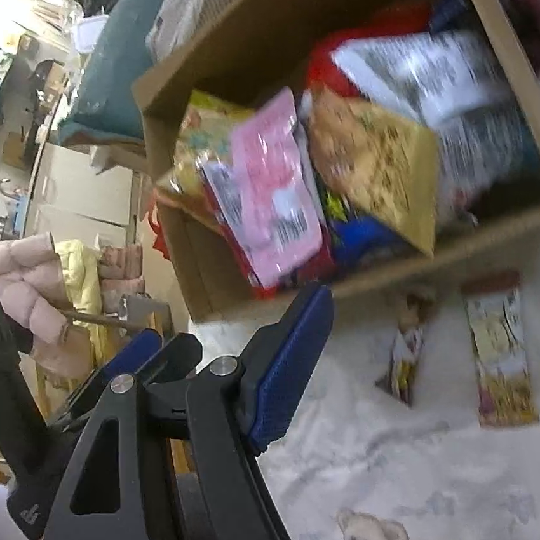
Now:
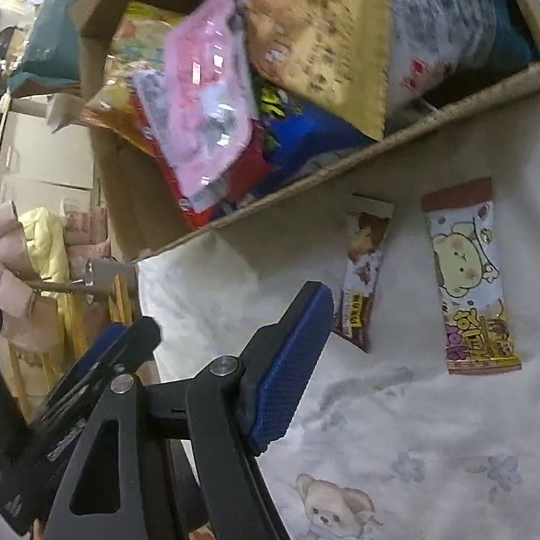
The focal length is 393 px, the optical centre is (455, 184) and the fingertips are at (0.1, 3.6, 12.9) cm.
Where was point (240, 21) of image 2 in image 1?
[303, 131]
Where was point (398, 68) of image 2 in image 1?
[444, 197]
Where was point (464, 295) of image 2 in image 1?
[494, 364]
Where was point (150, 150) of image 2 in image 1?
[221, 231]
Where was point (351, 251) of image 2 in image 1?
[401, 325]
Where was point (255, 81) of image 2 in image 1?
[319, 187]
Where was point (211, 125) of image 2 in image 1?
[284, 223]
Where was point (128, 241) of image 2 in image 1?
[195, 305]
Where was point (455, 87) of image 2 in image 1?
[489, 199]
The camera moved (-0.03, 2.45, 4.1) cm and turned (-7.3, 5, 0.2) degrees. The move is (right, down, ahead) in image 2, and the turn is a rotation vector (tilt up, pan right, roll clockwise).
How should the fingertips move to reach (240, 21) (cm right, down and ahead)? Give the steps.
Match in image 1: (303, 131)
Lens distortion: too large to triangulate
Depth by eye ≈ 16.6 cm
Right of the camera ≈ -11.0 cm
Down from the camera ≈ -8.3 cm
Offset = (right, down, depth) − fingertips = (-11.0, -8.3, 16.6) − (0.1, 3.6, 12.9) = (-11.1, -11.9, 3.7) cm
Would the fingertips close on that exact spot? no
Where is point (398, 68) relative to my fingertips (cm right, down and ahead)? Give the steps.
Match in image 1: (444, 197)
Lens distortion: small
With the camera's turn undone = (444, 197) rotated by (7.3, -5, -0.2) degrees = (409, 147)
Shift in y = 147 − 68 = 79 px
Pixels from centre = 147 − 184 = -37 px
Depth = (focal length × move down − pixels from centre × move ahead) ÷ shift = (393 × 2.45 − (-37) × 4.1) ÷ 79 = (962.85 − (-151.7)) ÷ 79 = 1114.55 ÷ 79 = 14.1 cm
Right of the camera ≈ -2.2 cm
Down from the camera ≈ -4.4 cm
Offset = (right, down, depth) − fingertips = (-2.2, -4.4, 14.1) − (0.1, 3.6, 12.9) = (-2.3, -8.0, 1.2) cm
Would the fingertips close on that exact spot? no
